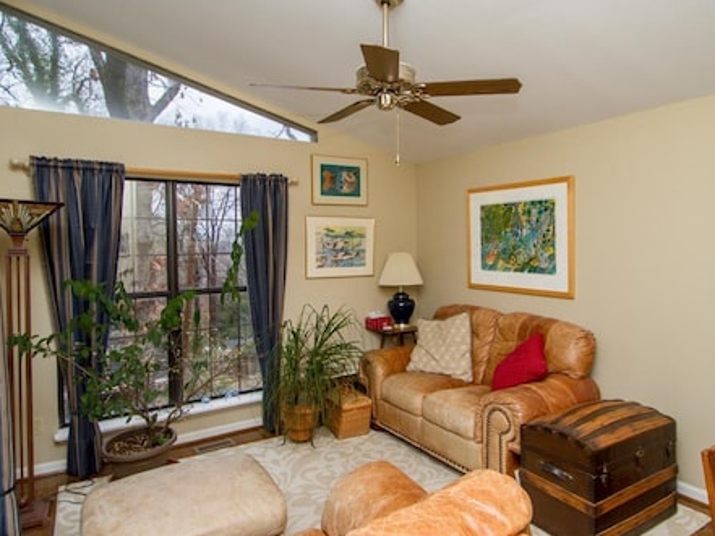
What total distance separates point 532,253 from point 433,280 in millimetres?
1298

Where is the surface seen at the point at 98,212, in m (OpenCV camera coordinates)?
(-1.85, -0.41, 3.52)

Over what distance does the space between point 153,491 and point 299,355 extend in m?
1.63

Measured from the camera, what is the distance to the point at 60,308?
3.45 m

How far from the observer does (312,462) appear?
3.53 metres

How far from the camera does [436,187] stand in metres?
4.65

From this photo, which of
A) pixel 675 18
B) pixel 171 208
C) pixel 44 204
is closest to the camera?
pixel 675 18

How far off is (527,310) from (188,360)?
9.05 ft

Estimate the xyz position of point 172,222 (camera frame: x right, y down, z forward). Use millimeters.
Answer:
(-1490, -382, 3947)

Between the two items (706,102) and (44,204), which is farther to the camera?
(44,204)

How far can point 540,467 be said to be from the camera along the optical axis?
2563mm

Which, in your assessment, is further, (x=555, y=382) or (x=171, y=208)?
(x=171, y=208)

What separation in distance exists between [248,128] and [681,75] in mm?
3264

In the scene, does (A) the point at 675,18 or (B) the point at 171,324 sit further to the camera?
(B) the point at 171,324

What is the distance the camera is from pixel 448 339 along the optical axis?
3.95 meters

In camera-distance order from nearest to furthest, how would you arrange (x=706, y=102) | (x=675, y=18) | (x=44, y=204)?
(x=675, y=18), (x=706, y=102), (x=44, y=204)

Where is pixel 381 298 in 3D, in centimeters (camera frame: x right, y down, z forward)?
(26, 30, 480)

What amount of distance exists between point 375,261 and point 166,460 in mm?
2406

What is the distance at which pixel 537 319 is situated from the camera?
3.50m

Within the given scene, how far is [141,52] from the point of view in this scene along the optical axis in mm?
3699

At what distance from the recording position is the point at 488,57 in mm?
2607

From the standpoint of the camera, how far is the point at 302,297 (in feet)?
14.4

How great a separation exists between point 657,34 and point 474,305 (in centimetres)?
265
